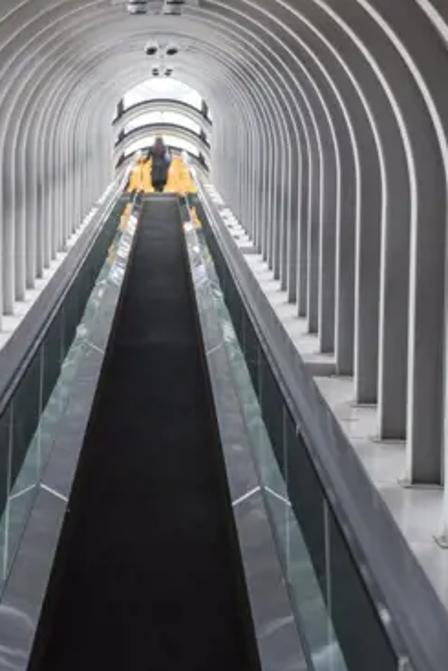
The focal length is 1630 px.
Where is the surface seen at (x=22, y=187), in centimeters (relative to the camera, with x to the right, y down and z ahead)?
(-231, -170, 1855)

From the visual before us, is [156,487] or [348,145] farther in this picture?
[348,145]

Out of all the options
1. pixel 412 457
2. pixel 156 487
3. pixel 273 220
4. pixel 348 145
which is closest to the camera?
pixel 412 457

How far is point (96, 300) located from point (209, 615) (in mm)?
8728

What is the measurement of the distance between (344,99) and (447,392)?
14.4 ft

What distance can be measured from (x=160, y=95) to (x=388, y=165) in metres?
41.2

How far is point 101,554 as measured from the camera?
1048 centimetres

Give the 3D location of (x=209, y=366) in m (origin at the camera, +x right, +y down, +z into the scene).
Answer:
(-0.13, 0.28, 14.51)

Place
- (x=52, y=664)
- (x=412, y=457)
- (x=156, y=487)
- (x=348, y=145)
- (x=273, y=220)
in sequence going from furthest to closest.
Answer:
(x=273, y=220) → (x=348, y=145) → (x=156, y=487) → (x=412, y=457) → (x=52, y=664)

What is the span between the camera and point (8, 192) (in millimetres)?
17008

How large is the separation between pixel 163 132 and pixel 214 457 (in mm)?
45563

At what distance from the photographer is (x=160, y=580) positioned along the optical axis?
9838 mm

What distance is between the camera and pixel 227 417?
1234 centimetres

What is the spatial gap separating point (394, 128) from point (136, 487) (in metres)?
3.20

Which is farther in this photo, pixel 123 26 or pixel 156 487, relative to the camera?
pixel 123 26

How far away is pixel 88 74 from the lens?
23.4 m

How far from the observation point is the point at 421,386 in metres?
10.1

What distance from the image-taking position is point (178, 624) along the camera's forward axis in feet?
30.0

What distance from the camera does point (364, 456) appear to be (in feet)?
36.1

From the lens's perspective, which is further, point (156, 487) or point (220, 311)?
point (220, 311)

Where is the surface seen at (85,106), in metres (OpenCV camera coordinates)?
(-2.43, -4.00, 28.32)

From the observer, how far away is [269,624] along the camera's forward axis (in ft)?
26.8

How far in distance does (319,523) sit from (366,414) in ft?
14.7
